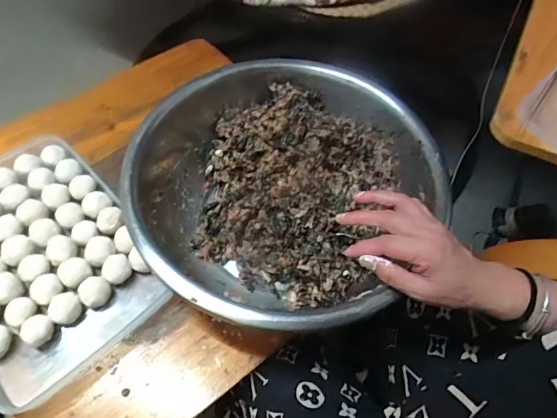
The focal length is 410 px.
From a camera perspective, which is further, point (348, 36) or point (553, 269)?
point (348, 36)

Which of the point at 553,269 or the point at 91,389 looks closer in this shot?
the point at 91,389

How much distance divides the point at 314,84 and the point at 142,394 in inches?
18.82

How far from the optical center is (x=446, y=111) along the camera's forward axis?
1.448 m

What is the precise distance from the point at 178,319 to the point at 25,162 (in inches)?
13.70

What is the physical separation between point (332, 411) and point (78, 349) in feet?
1.045

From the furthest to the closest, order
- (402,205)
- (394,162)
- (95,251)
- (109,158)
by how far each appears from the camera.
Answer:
(109,158) → (394,162) → (95,251) → (402,205)

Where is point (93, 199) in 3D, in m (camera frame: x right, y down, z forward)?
(-0.271, -0.014, 0.580)

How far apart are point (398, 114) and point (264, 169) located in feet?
0.643

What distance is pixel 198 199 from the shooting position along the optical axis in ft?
2.031

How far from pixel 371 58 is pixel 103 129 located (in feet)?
3.452

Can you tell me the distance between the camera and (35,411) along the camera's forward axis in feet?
1.477

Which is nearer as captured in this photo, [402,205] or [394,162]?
[402,205]

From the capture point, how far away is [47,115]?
72.8cm

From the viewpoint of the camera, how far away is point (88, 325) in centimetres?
50.5

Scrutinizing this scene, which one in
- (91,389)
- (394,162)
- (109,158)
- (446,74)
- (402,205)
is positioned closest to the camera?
(402,205)

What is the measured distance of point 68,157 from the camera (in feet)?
2.060

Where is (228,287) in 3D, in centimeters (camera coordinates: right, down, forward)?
(-6.7, 10.4, 54.0)

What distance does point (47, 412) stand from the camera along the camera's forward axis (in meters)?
0.454

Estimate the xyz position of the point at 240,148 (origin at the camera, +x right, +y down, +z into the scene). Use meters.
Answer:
(-0.057, -0.089, 0.594)

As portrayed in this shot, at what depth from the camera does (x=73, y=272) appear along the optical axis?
51.6cm

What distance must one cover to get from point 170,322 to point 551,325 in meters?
0.415

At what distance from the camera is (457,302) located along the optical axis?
0.400 metres
